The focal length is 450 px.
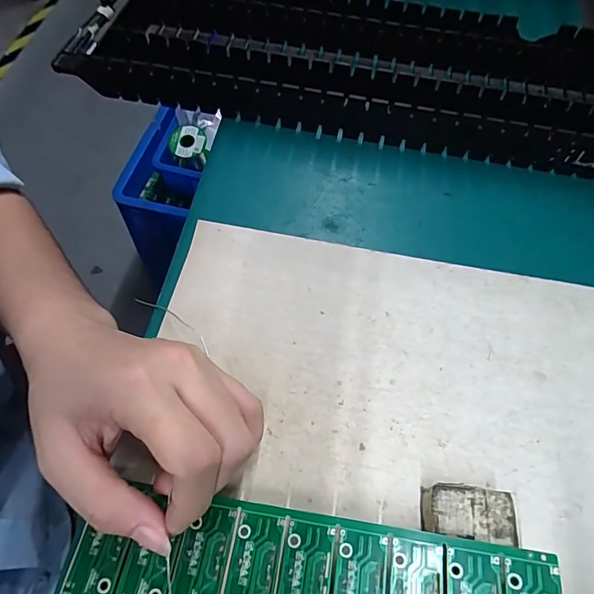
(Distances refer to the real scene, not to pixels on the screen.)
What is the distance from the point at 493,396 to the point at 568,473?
4.8 cm

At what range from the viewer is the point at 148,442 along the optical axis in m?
0.159

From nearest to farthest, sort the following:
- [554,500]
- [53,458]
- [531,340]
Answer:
1. [53,458]
2. [554,500]
3. [531,340]

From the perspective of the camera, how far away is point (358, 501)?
0.689ft

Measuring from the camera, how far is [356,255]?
275 millimetres

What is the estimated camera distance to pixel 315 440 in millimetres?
222

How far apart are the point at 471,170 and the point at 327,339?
17.4 cm

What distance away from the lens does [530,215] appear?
30.7cm

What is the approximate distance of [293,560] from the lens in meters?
0.181

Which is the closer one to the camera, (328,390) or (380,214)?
(328,390)

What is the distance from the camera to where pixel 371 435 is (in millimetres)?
225

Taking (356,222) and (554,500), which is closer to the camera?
(554,500)

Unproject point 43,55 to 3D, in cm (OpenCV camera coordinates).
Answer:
(-83.2, -79.3, 147.4)

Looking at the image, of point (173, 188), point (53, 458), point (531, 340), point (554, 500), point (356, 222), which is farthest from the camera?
point (173, 188)

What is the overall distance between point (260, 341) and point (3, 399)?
224mm

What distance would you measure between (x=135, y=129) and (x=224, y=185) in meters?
1.347

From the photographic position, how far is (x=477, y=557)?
176 millimetres

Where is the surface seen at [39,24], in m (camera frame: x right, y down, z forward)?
(-0.835, -0.884, 1.458)

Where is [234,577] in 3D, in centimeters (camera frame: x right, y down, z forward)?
(-2.5, 11.4, 17.9)

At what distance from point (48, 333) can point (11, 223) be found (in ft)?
0.399

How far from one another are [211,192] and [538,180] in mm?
232

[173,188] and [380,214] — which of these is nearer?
[380,214]

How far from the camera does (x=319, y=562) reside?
0.591ft
